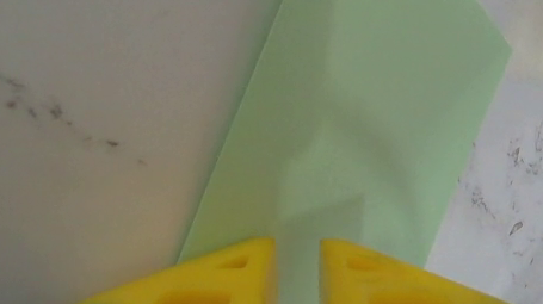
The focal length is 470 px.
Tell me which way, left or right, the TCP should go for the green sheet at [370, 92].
Right
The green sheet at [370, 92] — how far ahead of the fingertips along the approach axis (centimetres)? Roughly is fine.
3 cm
